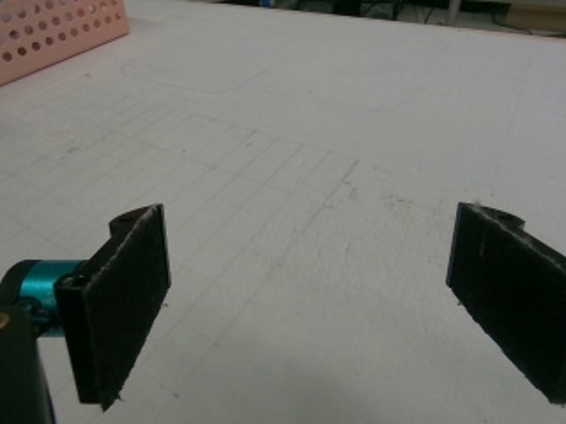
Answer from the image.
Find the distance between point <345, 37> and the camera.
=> 0.406 metres
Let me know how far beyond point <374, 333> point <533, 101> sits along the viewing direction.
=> 0.133 metres
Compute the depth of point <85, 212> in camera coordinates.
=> 0.216 metres
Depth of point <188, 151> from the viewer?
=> 0.258 metres
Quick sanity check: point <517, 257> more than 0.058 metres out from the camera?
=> yes
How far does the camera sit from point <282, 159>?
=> 0.246 metres
